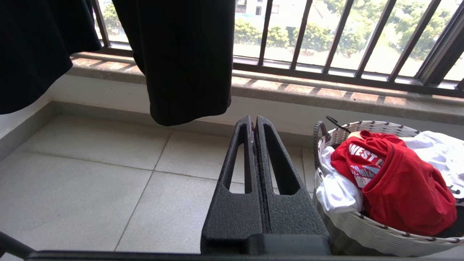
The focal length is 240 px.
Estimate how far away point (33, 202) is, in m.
0.78
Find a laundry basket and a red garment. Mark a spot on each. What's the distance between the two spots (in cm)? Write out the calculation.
Laundry basket: at (361, 236), depth ≈ 51.2 cm
Red garment: at (410, 201), depth ≈ 43.5 cm
Difference in the image plane ≈ 11.1 cm
Depth difference = 51.2 - 43.5 = 7.7 cm
Distance = √(difference in the image plane² + depth difference²) = √(11.1² + 7.7²) = 13.5 cm
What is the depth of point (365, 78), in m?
0.88
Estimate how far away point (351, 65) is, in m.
0.92
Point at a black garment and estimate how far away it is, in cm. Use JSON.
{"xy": [179, 31], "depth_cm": 27.8}
